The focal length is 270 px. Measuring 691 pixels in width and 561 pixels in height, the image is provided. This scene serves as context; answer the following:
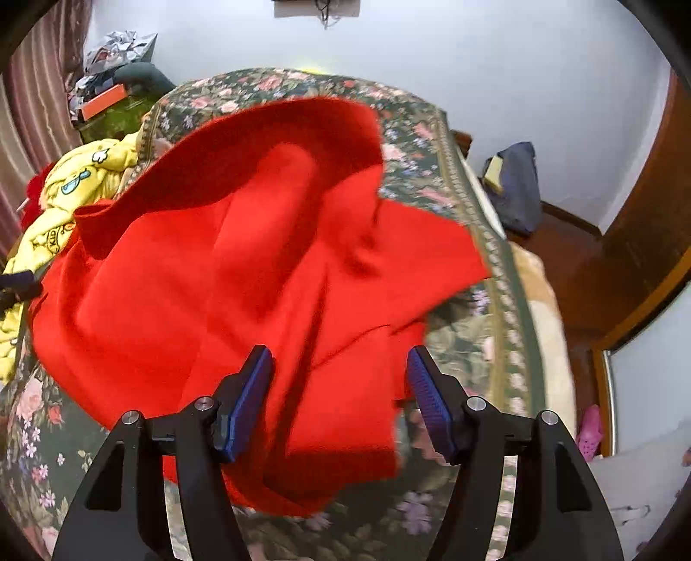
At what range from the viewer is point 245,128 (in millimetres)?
135

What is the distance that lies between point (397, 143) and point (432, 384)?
0.461 meters

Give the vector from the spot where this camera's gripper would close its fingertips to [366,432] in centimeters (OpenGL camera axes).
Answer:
(1.2, -2.7, 2.7)

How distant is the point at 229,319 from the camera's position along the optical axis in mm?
123

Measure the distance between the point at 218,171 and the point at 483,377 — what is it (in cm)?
21.8

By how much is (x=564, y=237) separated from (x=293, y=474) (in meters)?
1.788

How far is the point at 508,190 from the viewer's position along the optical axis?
3.394ft

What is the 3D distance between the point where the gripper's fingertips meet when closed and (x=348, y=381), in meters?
0.016

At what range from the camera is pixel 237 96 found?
447 millimetres

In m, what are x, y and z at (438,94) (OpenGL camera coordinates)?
(0.489, 0.931, -0.977)

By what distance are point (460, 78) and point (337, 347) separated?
1.385 meters

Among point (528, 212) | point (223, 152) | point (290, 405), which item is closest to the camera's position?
point (290, 405)

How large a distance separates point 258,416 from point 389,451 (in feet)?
0.196

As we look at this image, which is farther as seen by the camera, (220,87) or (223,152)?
(220,87)

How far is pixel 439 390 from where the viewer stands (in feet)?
0.265

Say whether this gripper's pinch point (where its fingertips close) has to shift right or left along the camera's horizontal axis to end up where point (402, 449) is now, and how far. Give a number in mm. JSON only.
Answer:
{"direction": "right", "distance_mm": 37}

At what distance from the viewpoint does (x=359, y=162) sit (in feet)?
0.528

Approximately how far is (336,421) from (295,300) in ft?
0.201

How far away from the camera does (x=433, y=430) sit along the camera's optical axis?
0.075 metres

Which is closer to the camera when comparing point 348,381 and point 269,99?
point 348,381

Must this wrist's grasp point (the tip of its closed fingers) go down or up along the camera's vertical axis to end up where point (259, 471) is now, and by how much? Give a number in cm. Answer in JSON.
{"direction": "down", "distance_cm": 3.9}

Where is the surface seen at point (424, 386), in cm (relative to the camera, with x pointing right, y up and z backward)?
(3.2, -3.7, -9.0)

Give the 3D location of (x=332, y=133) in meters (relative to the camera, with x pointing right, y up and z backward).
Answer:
(-0.003, 0.096, -0.148)

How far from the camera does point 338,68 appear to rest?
973mm

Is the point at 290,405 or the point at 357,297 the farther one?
the point at 357,297

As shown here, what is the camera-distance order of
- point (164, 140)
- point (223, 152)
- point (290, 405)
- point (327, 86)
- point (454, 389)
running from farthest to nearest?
1. point (327, 86)
2. point (164, 140)
3. point (223, 152)
4. point (290, 405)
5. point (454, 389)

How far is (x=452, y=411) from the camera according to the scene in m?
0.070
